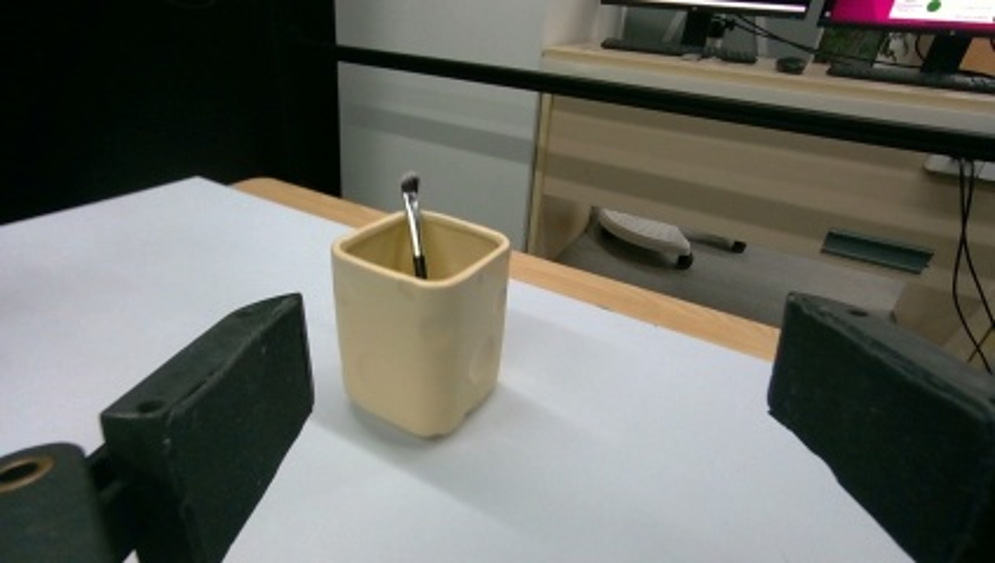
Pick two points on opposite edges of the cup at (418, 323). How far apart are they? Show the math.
Physical span ≈ 9.4 cm
Edge pixels: (339, 323), (503, 323)
Span in pixels = 503 - 339 = 164 px
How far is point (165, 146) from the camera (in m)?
1.19
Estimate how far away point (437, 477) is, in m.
0.28
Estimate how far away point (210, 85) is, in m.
1.24
